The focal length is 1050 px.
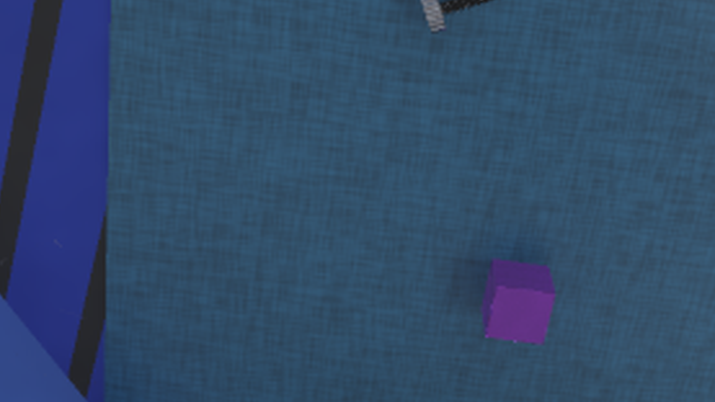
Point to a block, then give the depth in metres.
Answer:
[517,302], 0.397 metres

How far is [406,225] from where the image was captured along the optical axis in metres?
0.411

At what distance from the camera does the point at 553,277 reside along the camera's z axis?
41.8 centimetres

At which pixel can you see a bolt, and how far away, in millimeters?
(453,6), 366 millimeters

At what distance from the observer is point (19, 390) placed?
416 mm

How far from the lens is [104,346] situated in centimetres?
44.2
